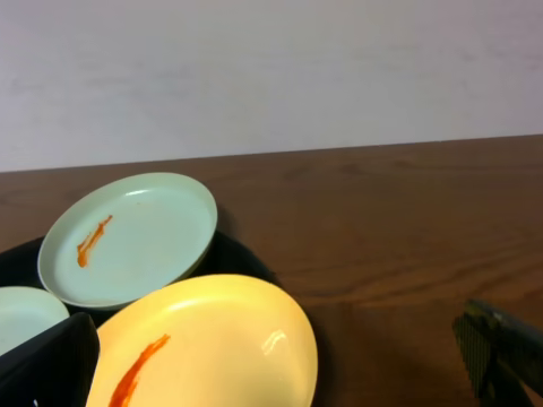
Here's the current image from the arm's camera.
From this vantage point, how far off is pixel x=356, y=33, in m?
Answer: 0.52 metres
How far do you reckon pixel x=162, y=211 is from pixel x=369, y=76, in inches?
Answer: 14 inches
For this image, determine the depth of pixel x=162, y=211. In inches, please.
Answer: 16 inches
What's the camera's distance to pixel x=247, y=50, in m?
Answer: 0.53 metres
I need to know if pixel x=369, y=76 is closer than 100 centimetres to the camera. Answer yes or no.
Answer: Yes
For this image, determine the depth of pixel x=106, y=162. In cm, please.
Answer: 62 centimetres
